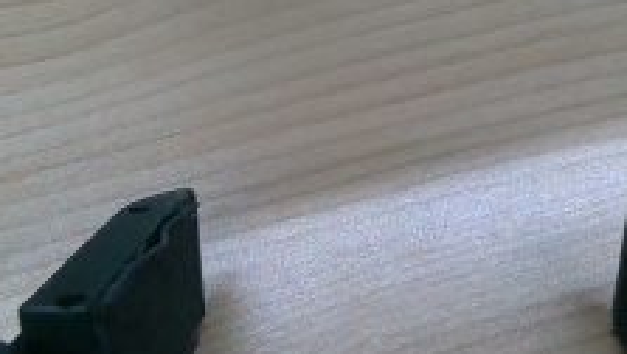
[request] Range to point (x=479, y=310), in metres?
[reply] Approx. 0.10 metres
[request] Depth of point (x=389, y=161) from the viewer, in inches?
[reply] Approx. 5 inches
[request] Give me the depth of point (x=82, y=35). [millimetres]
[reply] Approx. 140 millimetres
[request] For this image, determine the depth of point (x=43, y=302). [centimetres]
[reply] Approx. 6 centimetres
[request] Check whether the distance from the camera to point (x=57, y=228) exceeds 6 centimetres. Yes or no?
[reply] Yes
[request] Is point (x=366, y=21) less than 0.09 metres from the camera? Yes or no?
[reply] No
